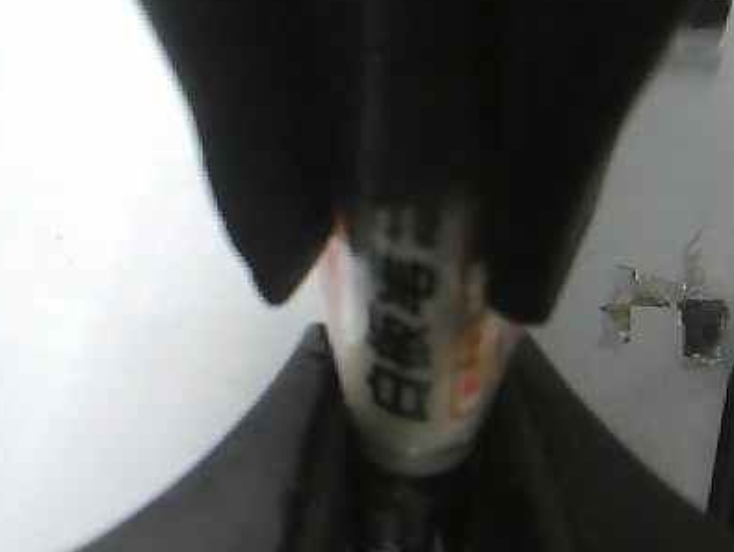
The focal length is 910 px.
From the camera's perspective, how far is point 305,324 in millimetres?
388

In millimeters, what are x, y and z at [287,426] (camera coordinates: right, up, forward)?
(-8, -15, 95)

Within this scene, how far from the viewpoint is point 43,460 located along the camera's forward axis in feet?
1.054

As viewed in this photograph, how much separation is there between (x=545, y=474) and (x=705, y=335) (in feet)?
3.255

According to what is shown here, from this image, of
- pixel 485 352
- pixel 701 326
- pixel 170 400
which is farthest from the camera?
pixel 701 326

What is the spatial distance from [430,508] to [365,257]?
4.1 cm

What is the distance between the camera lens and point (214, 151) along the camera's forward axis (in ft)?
0.219

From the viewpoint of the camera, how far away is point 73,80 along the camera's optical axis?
31.6 cm

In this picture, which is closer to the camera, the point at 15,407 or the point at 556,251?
the point at 556,251

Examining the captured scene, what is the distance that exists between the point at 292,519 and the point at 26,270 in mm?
258

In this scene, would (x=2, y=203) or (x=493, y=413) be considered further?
(x=2, y=203)

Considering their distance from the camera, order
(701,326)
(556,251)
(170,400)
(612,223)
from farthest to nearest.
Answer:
(612,223), (701,326), (170,400), (556,251)

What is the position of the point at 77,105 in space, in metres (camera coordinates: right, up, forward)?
(-0.100, 0.059, 0.318)

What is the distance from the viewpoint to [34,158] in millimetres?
311

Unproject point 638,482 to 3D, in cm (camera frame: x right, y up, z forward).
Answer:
(2.4, -1.8, 8.3)

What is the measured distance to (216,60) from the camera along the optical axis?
0.196 ft

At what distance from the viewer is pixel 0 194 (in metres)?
0.305

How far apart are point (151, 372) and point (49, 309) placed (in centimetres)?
4.5

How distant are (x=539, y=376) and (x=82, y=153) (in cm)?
25.3

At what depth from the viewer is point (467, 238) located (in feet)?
0.234

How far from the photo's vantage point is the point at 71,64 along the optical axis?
0.315 metres

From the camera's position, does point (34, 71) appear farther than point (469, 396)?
Yes

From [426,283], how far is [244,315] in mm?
292
